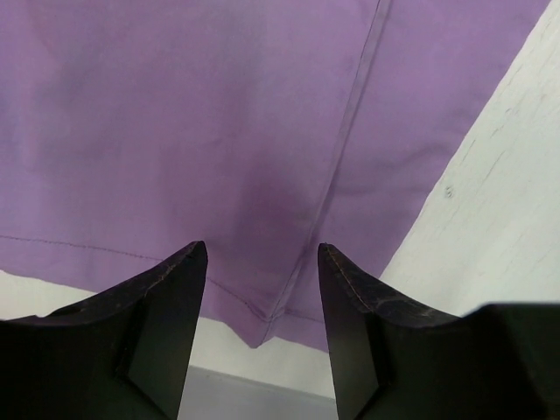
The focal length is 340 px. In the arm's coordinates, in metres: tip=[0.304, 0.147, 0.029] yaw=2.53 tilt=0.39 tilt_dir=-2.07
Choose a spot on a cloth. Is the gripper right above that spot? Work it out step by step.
Cloth: pixel (263, 130)
Where the gripper would land: (262, 240)
Gap right in the image ≈ 0.001 m
Gap up in the image ≈ 0.051 m
Image right, in the arm's axes = (cos(yaw), sin(yaw)) = (cos(2.53), sin(2.53)) = (-0.819, 0.574)
Image up, in the arm's axes = (-sin(yaw), cos(yaw)) = (-0.574, -0.819)
Move = gap right × image right + gap up × image up = 0.001 × (-0.819, 0.574) + 0.051 × (-0.574, -0.819) = (-0.030, -0.041) m
Target = tip + move = (0.304, 0.147) + (-0.030, -0.041) = (0.274, 0.106) m
Length of the move = √((-0.030)² + (-0.041)²) = 0.051 m
Lined up (within 0.02 m)? 0.051 ≥ 0.02, so no
